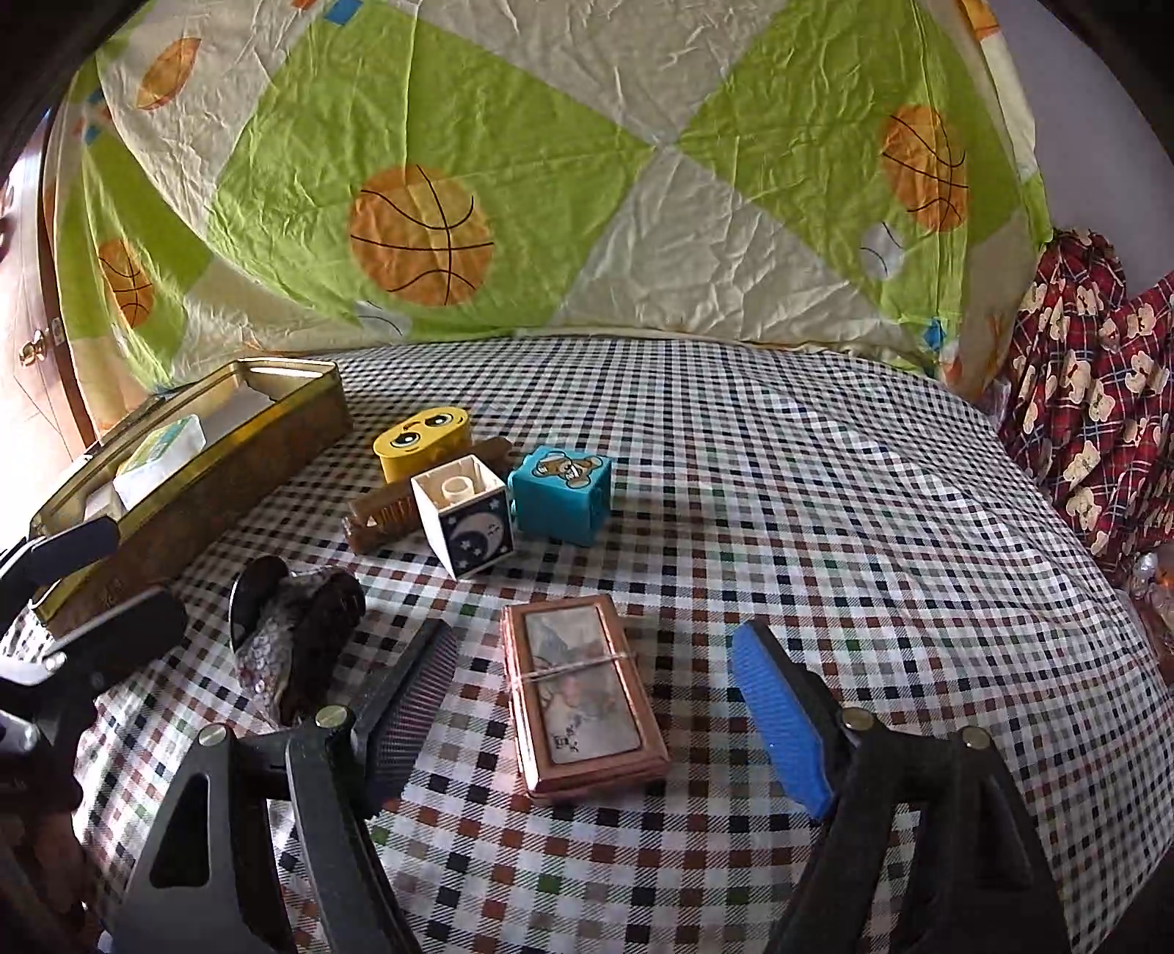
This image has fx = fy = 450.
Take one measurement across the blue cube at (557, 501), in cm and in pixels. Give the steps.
True size ≈ 4.2 cm
Edge pixels: (551, 537), (567, 451)
Size in the image = √((567 − 551)² + (537 − 451)²) = 87 px
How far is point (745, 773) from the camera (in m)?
0.121
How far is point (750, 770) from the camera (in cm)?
12.1
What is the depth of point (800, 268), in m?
0.376
